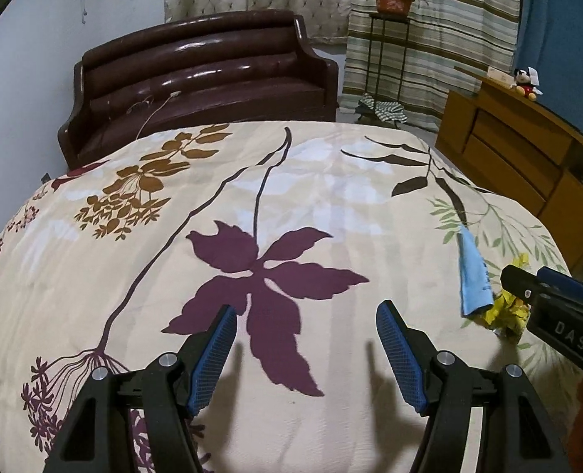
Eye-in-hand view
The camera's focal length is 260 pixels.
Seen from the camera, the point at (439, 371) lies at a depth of six centimetres.
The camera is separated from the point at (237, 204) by twenty-two centimetres.
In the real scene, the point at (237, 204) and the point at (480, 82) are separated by two hundred eleven centimetres, point to point.
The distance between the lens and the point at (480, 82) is one hundred twenty-five centimetres.
